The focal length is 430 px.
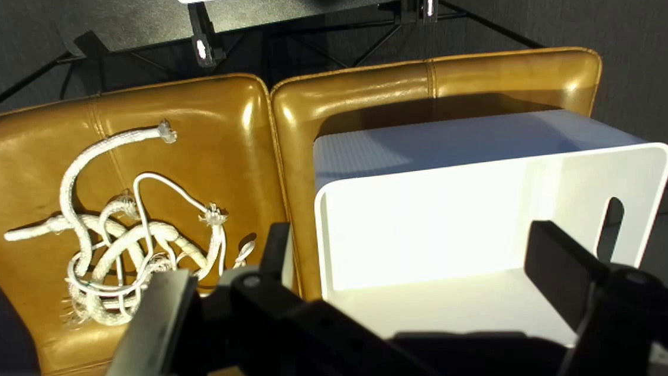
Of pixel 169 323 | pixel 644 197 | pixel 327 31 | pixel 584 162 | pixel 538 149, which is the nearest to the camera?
pixel 169 323

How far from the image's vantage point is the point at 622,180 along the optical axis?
55.7 cm

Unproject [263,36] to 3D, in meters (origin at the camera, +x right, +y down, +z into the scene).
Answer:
(-0.191, -0.414, 1.189)

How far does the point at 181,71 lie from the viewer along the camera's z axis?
1216mm

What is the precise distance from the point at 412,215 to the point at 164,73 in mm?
901

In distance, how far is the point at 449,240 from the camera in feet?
2.177

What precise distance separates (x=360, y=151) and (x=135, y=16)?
0.312m

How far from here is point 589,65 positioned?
58.8 centimetres

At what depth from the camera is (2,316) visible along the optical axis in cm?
147.2

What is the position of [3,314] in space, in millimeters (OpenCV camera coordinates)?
(-1124, 430, 1468)

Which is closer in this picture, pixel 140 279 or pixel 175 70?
pixel 140 279

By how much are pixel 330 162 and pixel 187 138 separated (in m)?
0.203

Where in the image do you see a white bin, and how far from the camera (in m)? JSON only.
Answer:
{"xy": [429, 148], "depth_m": 0.498}

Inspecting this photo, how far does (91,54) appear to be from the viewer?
1.734 feet

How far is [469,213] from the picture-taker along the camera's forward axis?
2.135ft

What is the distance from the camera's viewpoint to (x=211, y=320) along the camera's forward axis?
0.359ft

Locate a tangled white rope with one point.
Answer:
(68, 187)

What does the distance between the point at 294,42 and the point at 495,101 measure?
29.55 inches

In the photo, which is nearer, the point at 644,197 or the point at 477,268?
the point at 644,197

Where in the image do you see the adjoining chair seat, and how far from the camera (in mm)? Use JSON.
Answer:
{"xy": [210, 157], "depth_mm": 572}
